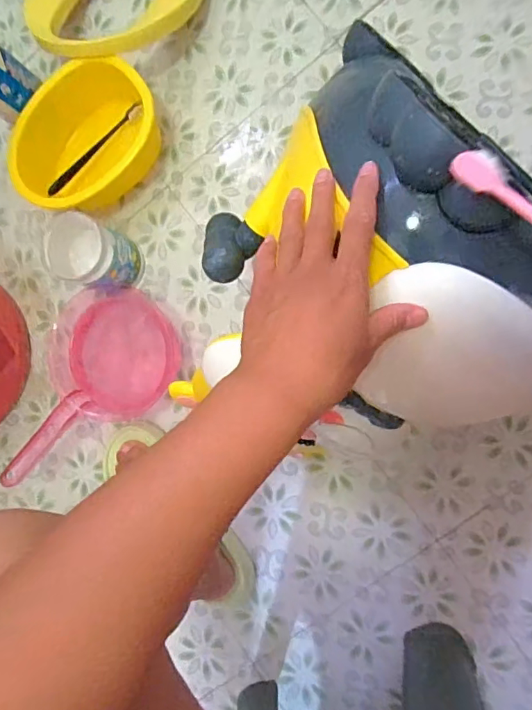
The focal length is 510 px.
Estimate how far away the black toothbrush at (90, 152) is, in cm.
70.0
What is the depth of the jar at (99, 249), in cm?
66.6
